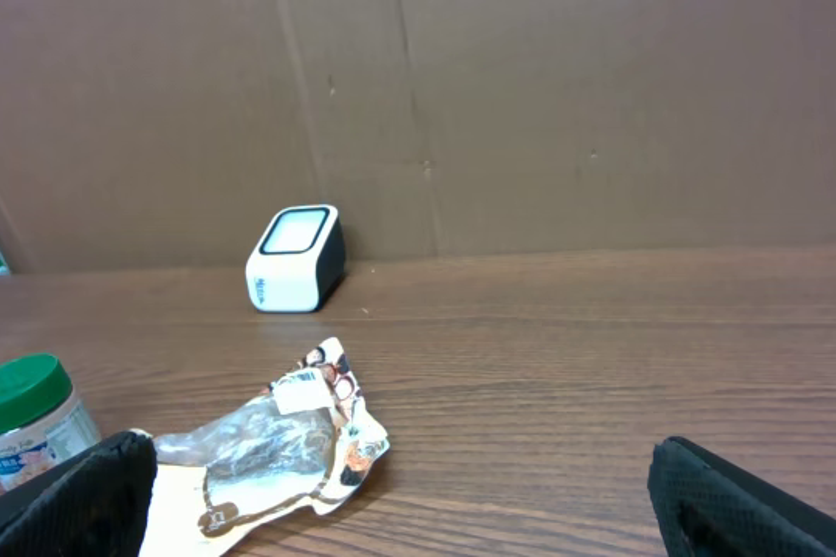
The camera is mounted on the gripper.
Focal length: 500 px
**Question:** For the next grasp on the jar at pixel 17,407, shift left or shift right? Answer in JSON.
**Answer:** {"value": "left"}

**Question:** How much more must the gripper move forward for its fingers to be level with the jar at pixel 17,407, in cm? Answer in JSON.
**Answer:** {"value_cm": 19.6}

